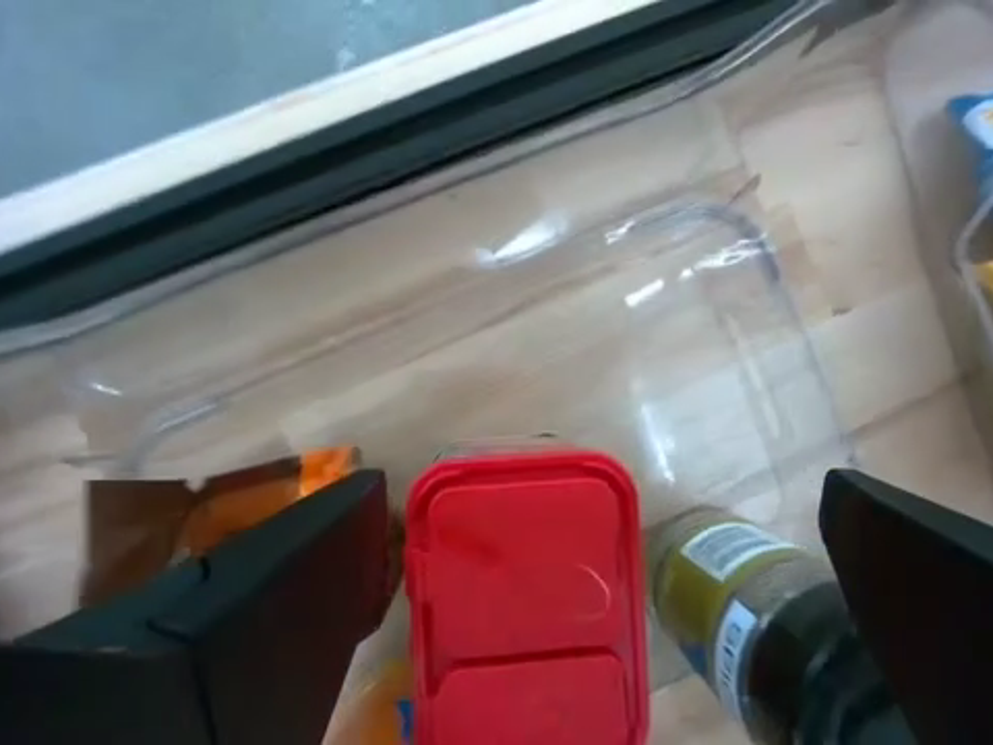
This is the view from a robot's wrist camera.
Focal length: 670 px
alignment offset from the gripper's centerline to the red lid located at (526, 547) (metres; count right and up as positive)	[-0.014, -0.021]
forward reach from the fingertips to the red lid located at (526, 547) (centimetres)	1.7
